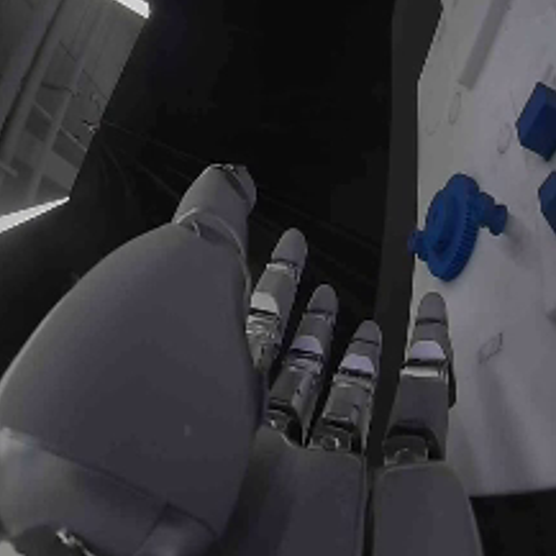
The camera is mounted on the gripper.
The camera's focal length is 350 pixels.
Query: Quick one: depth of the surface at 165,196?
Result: 49 in
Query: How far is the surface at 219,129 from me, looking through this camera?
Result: 56 in
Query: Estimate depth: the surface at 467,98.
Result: 9 in
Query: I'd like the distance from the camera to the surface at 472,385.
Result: 7 in
